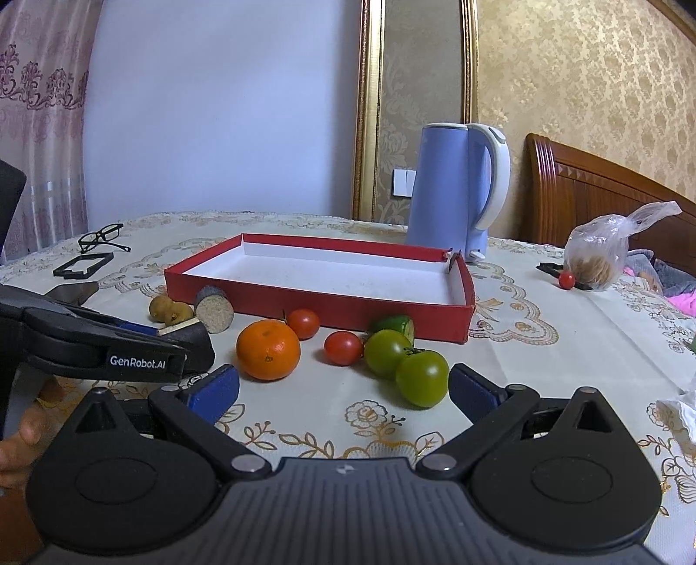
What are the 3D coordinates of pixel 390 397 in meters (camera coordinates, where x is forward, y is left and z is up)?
(0.203, -0.030, -0.070)

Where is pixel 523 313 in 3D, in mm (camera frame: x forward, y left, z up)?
(333, -206, -27)

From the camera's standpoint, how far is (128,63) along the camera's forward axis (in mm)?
895

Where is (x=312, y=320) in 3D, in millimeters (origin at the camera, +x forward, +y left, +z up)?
(268, 26, -25)

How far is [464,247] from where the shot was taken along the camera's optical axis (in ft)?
1.66

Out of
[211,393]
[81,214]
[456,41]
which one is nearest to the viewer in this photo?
[211,393]

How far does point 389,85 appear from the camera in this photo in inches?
36.05

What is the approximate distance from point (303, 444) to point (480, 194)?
0.46m

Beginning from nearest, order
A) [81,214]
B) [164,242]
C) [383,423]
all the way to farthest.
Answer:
[383,423], [164,242], [81,214]

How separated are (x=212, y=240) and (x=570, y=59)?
1503mm

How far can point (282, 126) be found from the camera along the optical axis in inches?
41.08

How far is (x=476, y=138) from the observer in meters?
0.44

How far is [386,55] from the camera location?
2.877 feet

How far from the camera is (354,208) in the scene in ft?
3.42

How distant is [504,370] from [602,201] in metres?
1.24

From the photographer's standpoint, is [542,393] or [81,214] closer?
[542,393]

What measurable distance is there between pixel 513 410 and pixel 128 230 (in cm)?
87.7

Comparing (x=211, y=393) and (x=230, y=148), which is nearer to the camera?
(x=211, y=393)

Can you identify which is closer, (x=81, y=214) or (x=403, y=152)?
(x=403, y=152)

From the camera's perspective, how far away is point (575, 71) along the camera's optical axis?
2.820 ft

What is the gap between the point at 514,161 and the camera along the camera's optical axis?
1.02 m

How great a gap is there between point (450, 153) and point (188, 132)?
3.369ft

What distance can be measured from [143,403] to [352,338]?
0.554 ft
